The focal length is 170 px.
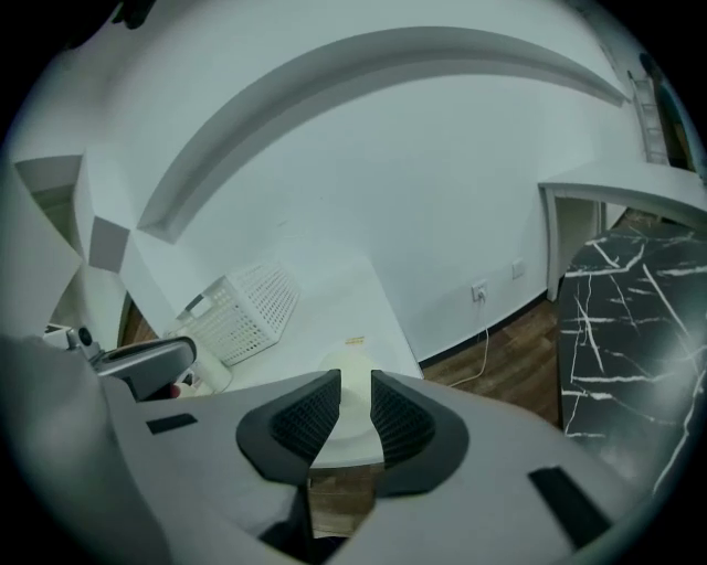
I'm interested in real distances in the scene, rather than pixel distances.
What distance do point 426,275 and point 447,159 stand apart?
1.554ft

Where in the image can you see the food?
(350, 364)

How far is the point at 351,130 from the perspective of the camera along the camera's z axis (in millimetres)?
462

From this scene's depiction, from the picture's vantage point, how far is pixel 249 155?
477 millimetres

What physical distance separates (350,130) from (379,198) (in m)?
0.267

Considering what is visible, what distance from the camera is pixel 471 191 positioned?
1.768 feet

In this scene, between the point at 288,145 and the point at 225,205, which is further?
the point at 225,205

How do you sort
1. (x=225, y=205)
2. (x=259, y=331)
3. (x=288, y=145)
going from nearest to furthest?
(x=259, y=331)
(x=288, y=145)
(x=225, y=205)

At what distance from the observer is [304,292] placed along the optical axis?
2.167 feet

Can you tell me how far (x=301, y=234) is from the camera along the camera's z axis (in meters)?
0.612

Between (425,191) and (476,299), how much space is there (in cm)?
58.1

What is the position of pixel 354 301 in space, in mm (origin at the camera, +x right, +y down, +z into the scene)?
(0, 37, 405)

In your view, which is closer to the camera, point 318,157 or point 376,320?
point 376,320

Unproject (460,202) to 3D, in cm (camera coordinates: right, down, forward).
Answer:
(41.9, -33.5, 55.9)

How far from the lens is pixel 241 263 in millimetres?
649

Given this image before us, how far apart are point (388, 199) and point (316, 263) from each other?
368 millimetres

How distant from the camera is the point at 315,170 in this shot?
51.9 cm

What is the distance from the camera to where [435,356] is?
87.0cm
